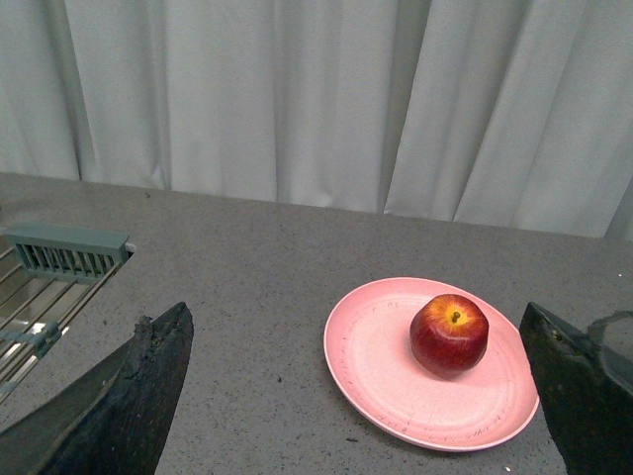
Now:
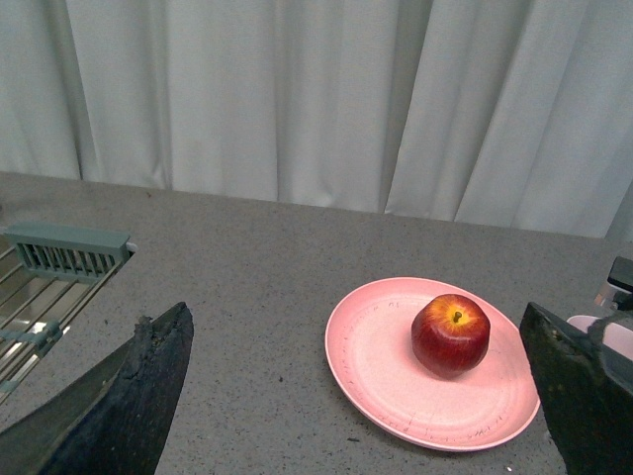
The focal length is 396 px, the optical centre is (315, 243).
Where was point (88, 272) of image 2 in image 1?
[87, 273]
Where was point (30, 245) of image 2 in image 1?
[29, 246]
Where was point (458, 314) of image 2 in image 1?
[457, 314]
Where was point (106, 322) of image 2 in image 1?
[105, 322]
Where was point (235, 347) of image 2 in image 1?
[234, 348]
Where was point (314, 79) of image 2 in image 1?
[312, 79]
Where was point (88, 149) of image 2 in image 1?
[87, 150]
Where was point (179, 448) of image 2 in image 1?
[178, 449]
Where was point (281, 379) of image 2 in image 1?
[280, 379]
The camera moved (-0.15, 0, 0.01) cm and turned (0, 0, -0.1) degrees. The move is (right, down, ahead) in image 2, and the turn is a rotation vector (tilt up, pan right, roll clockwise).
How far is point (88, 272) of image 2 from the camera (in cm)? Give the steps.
Same point in image 1: (87, 273)
Lens distortion: small
With the camera's turn undone = (87, 273) rotated by (0, 0, 0.1) degrees = (87, 273)
Parallax in x = 87 - 88 = -1 px, too small to triangulate
Depth by eye ~ 63.8 cm
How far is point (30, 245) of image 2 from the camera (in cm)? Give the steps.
Same point in image 1: (29, 246)
Lens distortion: small
With the camera's turn undone = (29, 246) rotated by (0, 0, 0.1) degrees = (29, 246)
Parallax in x = 29 - 30 = -1 px, too small to triangulate
Depth by eye ~ 62.9 cm
